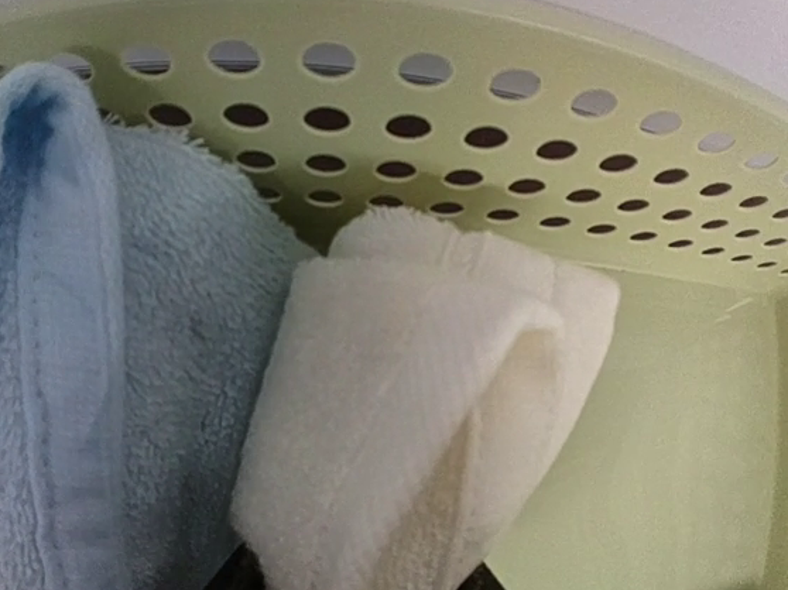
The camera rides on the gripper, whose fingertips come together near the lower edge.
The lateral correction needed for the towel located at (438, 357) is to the right.
